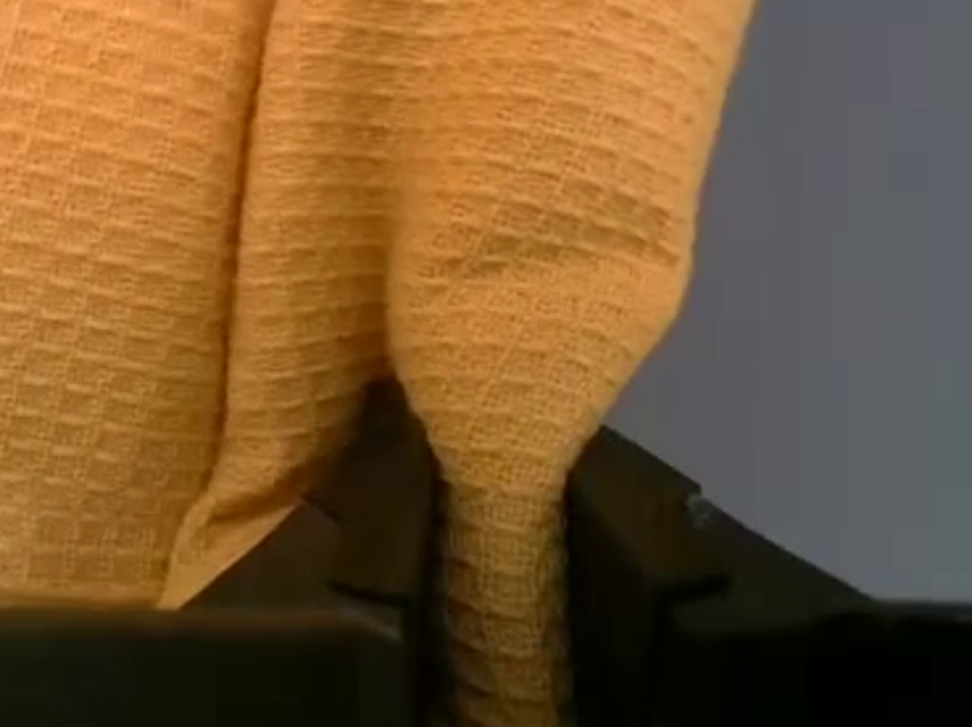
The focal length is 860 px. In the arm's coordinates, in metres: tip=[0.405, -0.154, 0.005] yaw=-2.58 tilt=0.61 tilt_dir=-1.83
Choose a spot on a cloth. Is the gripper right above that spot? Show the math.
Cloth: pixel (543, 209)
Going straight down, the gripper lands at: (449, 441)
Error right in the picture ≈ -0.007 m (measured in the arm's xy plane; from this camera angle, the point appears right of the landing spot)
Error up in the picture ≈ 0.026 m
Picture right, in the arm's axes = (cos(yaw), sin(yaw)) = (cos(-2.58), sin(-2.58)) = (-0.846, -0.533)
Picture up, in the arm's axes = (-sin(yaw), cos(yaw)) = (0.533, -0.846)
Move = error right * picture right + error up * picture up = -0.007 * (-0.846, -0.533) + 0.026 * (0.533, -0.846) = (0.020, -0.018) m
Goal = tip + move = (0.405, -0.154) + (0.020, -0.018) = (0.425, -0.172) m
Length of the move = sqrt(0.020^2 + (-0.018)^2) = 0.027 m
Lined up (within 0.02 m)? 0.027 >= 0.02, so no
